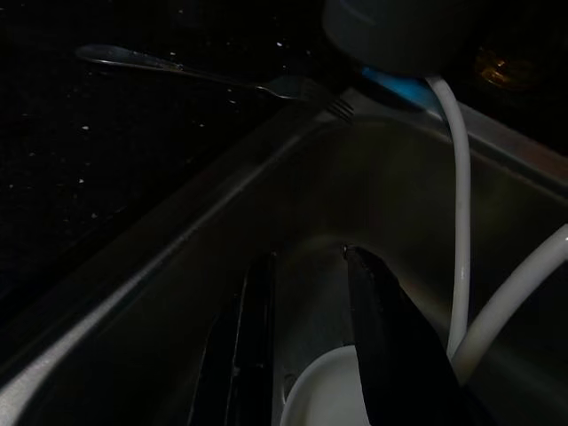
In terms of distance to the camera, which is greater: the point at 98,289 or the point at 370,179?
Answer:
The point at 370,179.
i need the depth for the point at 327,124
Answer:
24.1 centimeters.
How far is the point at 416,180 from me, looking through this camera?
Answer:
27.9 centimeters.
